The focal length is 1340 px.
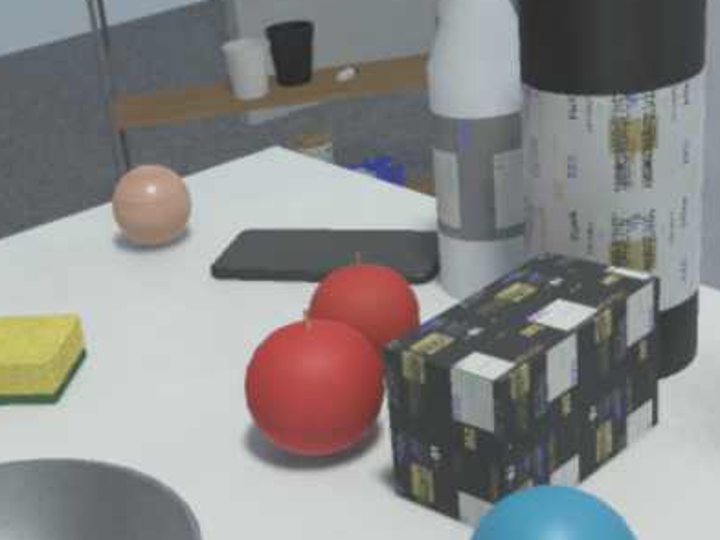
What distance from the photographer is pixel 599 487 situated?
0.626m

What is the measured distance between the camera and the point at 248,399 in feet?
2.158

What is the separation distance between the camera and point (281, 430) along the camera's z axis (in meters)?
0.647

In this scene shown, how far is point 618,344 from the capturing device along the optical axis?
0.627 m

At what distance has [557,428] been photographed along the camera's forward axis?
603 mm

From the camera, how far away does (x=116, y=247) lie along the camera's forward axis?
96.2 centimetres

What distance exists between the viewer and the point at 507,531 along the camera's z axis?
1.627 ft

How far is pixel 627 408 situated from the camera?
2.120ft
